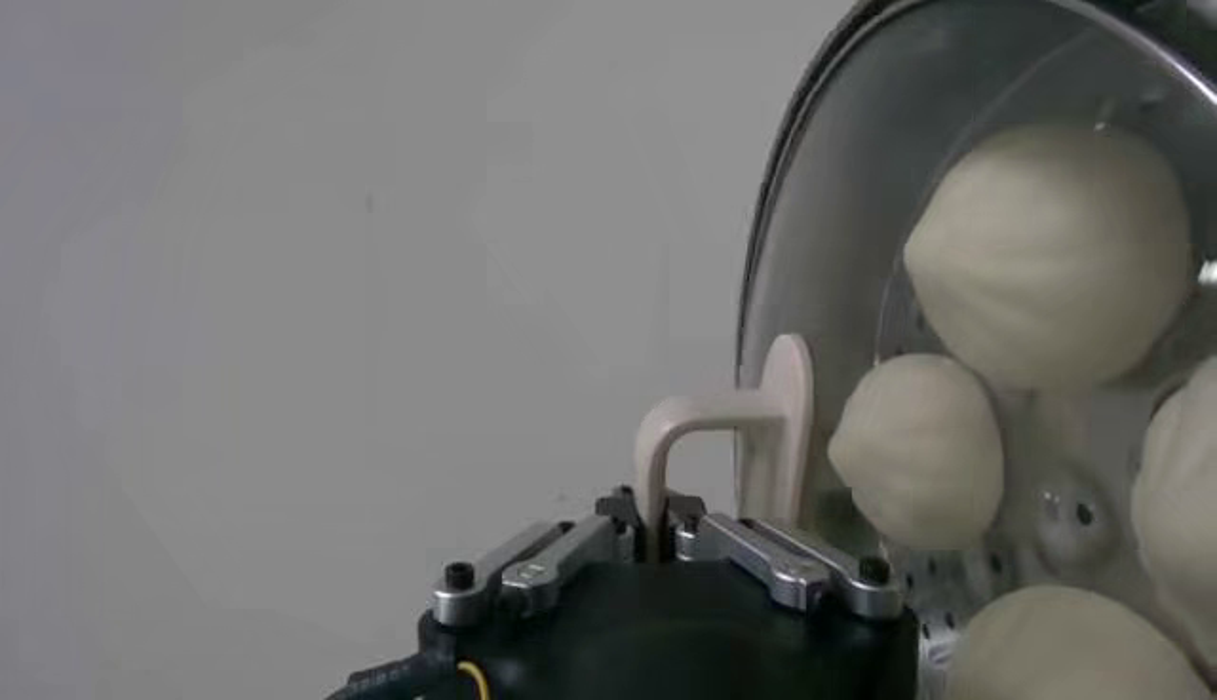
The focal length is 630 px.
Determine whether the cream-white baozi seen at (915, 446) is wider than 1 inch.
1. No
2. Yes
2.
